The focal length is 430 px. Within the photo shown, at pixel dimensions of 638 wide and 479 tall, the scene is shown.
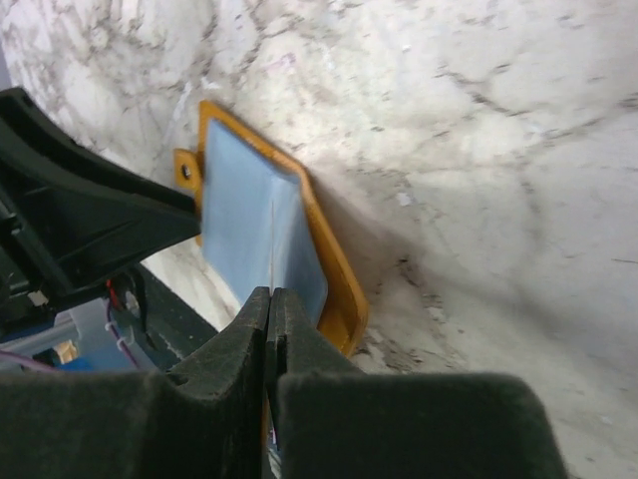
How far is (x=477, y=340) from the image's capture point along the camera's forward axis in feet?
0.521

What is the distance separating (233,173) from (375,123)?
0.087 metres

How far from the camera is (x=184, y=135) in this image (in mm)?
261

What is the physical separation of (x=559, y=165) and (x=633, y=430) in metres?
0.081

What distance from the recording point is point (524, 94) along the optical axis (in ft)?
0.400

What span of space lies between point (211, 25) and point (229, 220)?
9.8 centimetres

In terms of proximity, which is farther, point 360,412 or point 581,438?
point 581,438

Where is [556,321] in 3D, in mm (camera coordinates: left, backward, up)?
(-73, -136, -25)

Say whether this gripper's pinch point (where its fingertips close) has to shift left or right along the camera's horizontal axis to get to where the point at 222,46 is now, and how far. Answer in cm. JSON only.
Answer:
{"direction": "left", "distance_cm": 3.2}

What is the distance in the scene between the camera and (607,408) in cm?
13.3

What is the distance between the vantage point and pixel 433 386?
3.4 centimetres

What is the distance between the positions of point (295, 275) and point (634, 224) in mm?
121

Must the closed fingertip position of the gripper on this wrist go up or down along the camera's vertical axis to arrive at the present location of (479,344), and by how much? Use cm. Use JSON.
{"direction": "down", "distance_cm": 1.9}

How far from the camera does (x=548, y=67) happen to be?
116 millimetres

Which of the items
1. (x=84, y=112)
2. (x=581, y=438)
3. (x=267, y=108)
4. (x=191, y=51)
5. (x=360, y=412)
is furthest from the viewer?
(x=84, y=112)

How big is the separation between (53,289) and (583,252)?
25.0 cm

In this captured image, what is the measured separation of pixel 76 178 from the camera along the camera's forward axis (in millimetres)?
220

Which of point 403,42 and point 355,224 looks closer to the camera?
point 403,42

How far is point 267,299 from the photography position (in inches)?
4.98

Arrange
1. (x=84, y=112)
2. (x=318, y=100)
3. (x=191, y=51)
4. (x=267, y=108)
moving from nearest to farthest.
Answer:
1. (x=318, y=100)
2. (x=267, y=108)
3. (x=191, y=51)
4. (x=84, y=112)

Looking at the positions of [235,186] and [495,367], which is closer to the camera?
[495,367]

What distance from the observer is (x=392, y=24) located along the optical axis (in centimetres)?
14.3

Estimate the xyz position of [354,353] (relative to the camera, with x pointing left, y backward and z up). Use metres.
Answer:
(-0.017, -0.211, -0.055)

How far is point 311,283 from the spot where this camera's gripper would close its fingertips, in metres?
0.039

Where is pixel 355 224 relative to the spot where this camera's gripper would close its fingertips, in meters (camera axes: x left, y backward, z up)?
(-0.030, -0.035, 0.026)

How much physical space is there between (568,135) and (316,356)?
0.090m

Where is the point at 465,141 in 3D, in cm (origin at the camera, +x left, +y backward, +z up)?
(-4.6, -13.8, 3.1)
